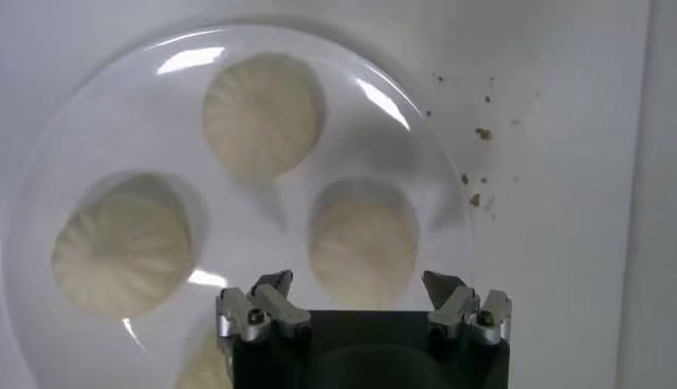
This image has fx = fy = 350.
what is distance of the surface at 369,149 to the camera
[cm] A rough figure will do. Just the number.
27
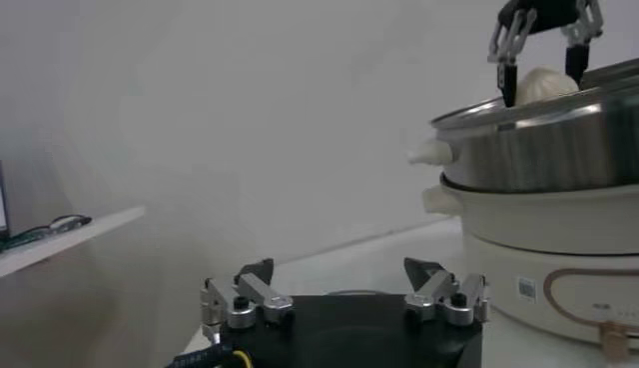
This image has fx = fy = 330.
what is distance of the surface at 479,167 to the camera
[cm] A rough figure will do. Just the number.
31
